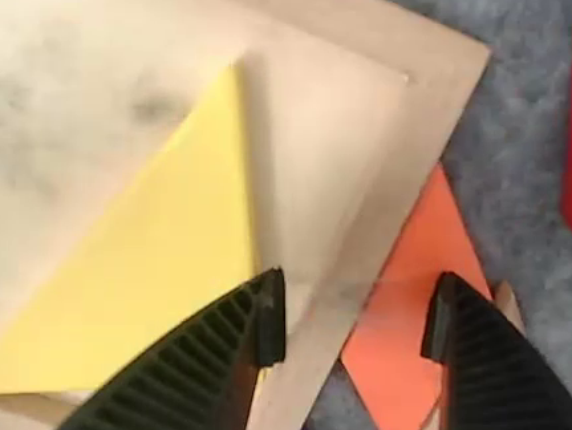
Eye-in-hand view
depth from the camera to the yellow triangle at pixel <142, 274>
14.2 cm

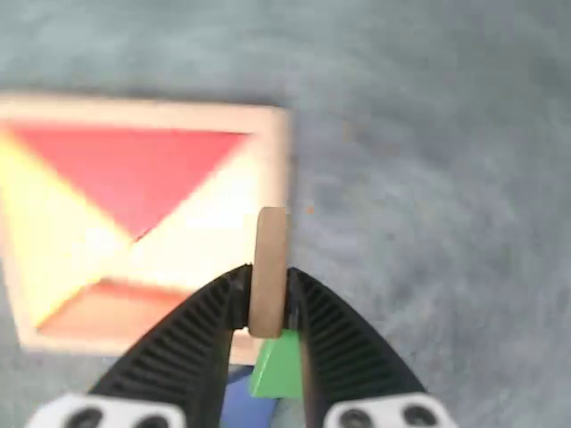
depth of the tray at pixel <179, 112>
15.9 cm

